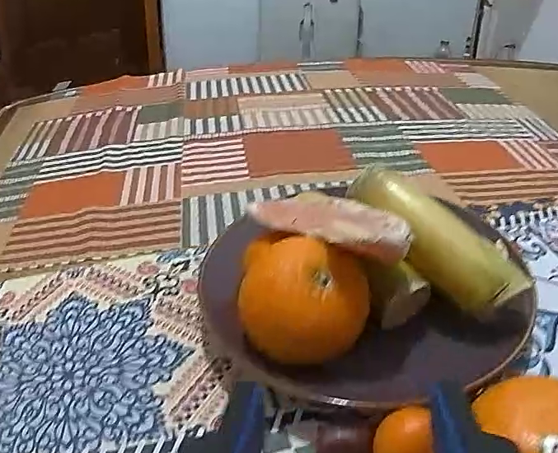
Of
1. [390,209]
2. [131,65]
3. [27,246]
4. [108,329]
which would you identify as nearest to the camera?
[390,209]

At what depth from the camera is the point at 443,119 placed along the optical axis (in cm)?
101.6

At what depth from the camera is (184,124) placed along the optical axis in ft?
3.290

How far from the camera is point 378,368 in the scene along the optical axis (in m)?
0.244

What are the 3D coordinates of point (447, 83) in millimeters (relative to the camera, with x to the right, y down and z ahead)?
(419, -372, 1211)

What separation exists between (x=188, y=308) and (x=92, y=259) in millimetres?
395

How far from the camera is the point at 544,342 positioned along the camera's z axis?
26.3 centimetres

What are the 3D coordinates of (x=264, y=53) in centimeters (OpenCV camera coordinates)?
(-6.7, -63.7, 180.3)

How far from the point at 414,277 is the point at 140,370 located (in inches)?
6.25

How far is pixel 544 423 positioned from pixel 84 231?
67.7 cm

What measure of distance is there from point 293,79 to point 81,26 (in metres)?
1.747

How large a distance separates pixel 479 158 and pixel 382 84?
41.1 cm

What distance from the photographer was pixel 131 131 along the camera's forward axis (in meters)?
0.987

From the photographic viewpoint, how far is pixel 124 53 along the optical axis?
2.506m

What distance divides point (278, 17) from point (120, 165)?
1.082 meters

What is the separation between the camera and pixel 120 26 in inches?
95.54

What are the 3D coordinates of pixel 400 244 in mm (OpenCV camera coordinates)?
(56, 8, 229)

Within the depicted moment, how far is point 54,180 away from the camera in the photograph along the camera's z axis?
83.9 centimetres

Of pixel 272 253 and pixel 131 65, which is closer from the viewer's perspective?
pixel 272 253

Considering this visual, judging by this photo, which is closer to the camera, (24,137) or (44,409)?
(44,409)

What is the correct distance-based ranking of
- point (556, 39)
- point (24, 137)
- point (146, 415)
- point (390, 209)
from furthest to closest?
point (556, 39), point (24, 137), point (390, 209), point (146, 415)

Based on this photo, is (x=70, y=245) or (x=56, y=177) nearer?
(x=70, y=245)

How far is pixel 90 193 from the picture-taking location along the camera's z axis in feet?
2.610
